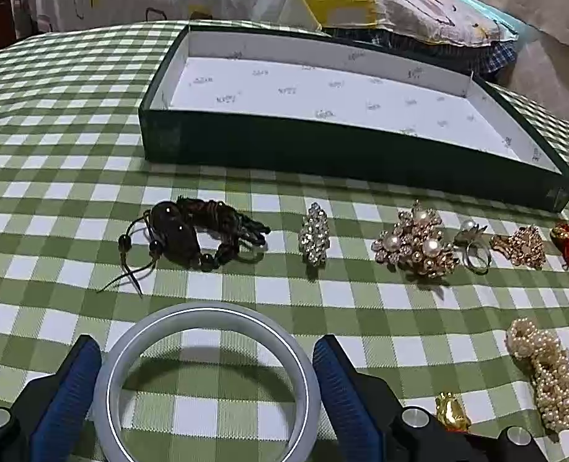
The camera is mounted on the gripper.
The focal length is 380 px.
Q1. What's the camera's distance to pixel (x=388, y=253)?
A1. The depth is 0.185 m.

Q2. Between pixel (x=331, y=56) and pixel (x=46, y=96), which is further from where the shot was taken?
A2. Pixel (x=331, y=56), by depth.

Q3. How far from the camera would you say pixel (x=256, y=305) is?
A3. I'd say 0.154 m.

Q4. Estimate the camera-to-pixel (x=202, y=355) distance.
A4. Its depth is about 0.133 m.

